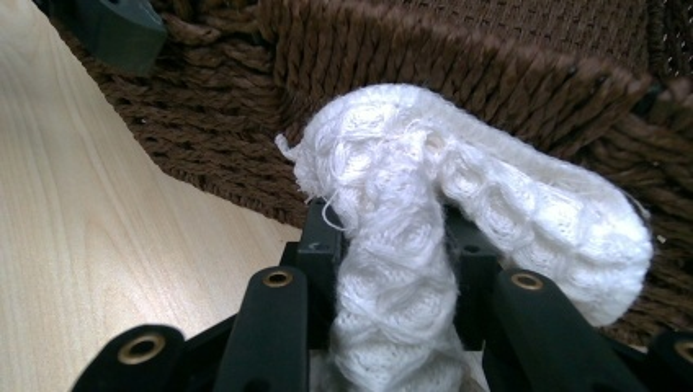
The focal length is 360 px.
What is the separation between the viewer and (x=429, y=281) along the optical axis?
7.1 centimetres

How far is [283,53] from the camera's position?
89mm

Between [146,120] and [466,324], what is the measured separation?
14.9cm

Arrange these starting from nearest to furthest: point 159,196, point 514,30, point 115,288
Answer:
point 115,288 → point 159,196 → point 514,30

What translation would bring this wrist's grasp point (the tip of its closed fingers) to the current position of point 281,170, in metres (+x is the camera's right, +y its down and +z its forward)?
(-0.034, -0.016, 0.026)

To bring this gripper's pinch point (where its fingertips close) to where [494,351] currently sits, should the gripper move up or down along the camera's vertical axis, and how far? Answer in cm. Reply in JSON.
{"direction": "down", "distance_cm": 2.4}

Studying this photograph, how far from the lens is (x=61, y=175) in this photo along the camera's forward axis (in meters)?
0.192

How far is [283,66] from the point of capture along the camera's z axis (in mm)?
92

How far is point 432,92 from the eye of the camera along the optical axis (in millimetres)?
70

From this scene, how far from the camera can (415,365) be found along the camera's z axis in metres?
0.070

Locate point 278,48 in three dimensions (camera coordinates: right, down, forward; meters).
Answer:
(-0.017, -0.037, 0.088)

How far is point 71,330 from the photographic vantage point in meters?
0.152

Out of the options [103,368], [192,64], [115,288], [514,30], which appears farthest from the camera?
[514,30]

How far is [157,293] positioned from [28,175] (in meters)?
0.106

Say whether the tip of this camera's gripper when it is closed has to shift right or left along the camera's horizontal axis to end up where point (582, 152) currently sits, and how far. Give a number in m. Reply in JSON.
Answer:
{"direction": "right", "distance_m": 0.044}

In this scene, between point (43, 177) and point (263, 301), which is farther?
point (43, 177)

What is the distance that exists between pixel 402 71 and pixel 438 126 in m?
0.016

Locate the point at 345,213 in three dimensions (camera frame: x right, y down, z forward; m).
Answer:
(0.000, 0.004, 0.083)

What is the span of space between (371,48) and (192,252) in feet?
0.454

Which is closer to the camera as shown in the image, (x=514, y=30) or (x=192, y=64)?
(x=192, y=64)

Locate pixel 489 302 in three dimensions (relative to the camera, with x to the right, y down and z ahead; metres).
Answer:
(0.030, 0.022, 0.073)

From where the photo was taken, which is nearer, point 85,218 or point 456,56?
point 456,56

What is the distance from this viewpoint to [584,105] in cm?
6.9

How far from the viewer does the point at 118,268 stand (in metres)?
0.167

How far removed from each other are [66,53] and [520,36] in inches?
12.66

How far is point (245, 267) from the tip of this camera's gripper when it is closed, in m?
0.086
